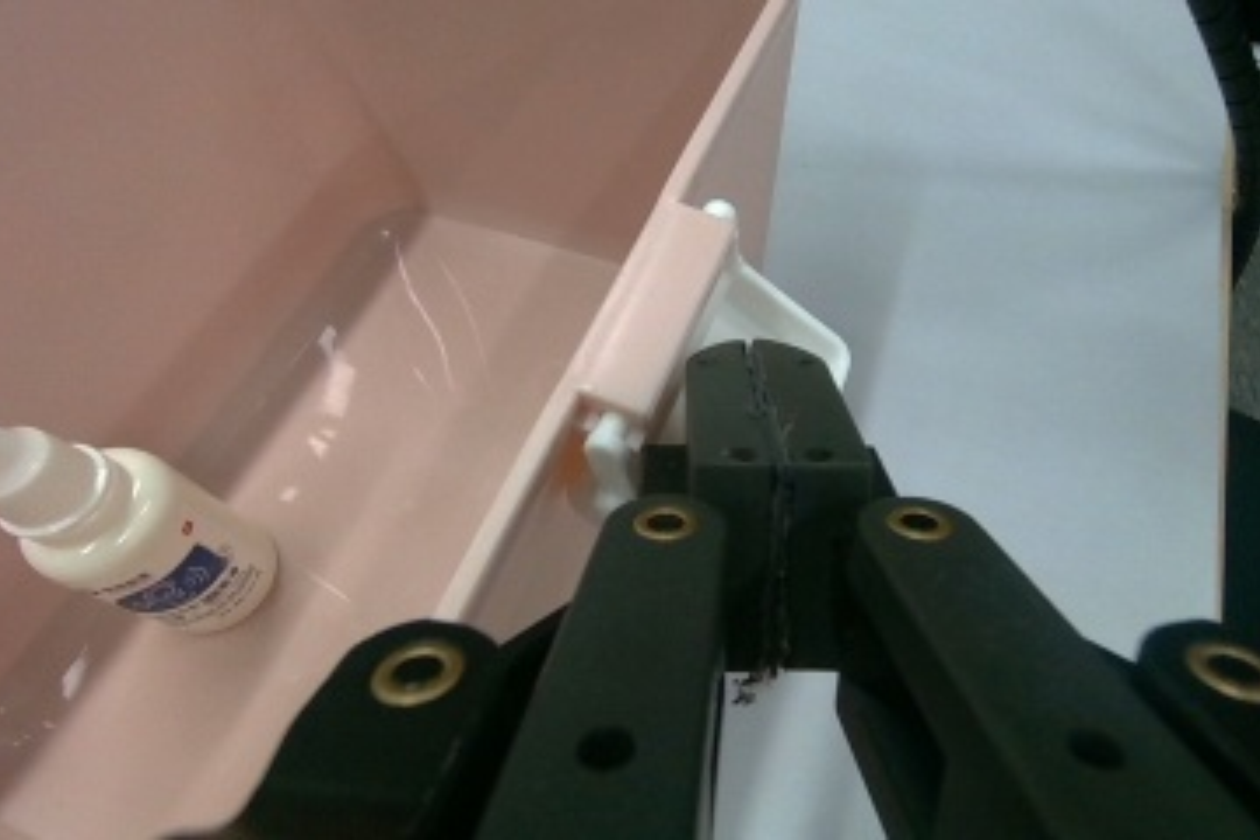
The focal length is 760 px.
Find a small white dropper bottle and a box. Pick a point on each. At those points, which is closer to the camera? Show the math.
Small white dropper bottle: pixel (124, 544), depth ≈ 15.6 cm
Box: pixel (218, 141), depth ≈ 20.9 cm
Comparison: 15.6 < 20.9
Closer: small white dropper bottle
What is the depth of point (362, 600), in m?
0.203
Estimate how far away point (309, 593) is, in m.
0.204
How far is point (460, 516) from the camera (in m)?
0.215
